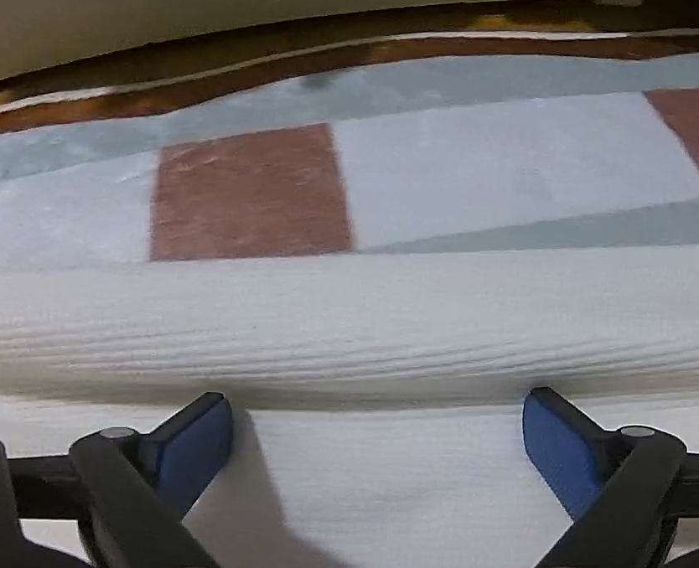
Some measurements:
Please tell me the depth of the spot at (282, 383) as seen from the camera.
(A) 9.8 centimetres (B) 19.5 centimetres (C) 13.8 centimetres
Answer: (C)
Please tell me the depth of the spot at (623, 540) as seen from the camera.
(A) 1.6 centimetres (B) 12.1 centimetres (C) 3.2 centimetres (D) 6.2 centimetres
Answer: (D)
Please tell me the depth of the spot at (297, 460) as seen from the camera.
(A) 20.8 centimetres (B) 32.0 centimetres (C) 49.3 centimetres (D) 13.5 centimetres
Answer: (D)
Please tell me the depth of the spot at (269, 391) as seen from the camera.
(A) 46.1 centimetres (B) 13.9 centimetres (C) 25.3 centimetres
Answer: (B)
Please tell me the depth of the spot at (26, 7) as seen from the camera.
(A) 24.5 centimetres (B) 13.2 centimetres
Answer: (A)
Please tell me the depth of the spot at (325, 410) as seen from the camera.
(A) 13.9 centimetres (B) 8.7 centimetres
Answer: (A)
